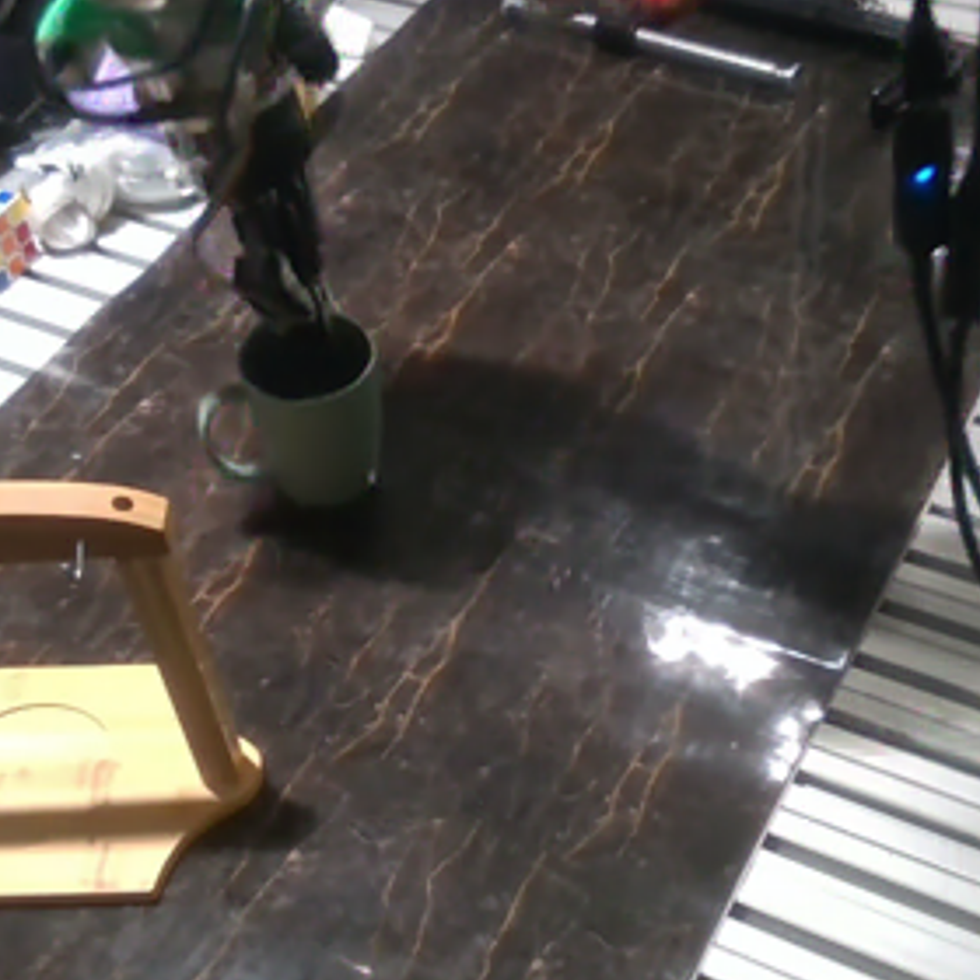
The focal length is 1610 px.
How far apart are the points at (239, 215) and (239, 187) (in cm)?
1.8
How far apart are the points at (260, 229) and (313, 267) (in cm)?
8.3
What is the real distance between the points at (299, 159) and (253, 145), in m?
0.031
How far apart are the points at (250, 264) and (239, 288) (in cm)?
1.5
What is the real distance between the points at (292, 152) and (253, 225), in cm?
4.6
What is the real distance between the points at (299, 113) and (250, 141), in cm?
3.7
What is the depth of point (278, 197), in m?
0.892
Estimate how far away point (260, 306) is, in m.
0.906
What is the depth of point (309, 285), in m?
0.931
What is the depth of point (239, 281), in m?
0.872
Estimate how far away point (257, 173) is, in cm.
85.2
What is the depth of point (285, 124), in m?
0.848
